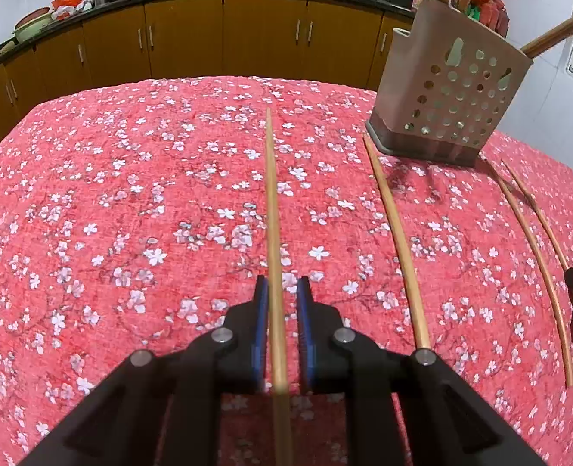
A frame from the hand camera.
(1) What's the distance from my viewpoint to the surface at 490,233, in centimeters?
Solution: 17.6 cm from the camera.
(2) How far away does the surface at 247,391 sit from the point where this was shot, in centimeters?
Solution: 6.6 cm from the camera.
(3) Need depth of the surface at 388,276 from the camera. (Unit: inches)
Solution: 5.7 in, roughly.
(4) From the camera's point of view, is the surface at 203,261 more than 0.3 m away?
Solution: No.
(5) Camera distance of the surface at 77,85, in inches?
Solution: I'd say 38.1 in.
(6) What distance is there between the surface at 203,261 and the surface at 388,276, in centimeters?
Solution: It's about 10.5 cm.
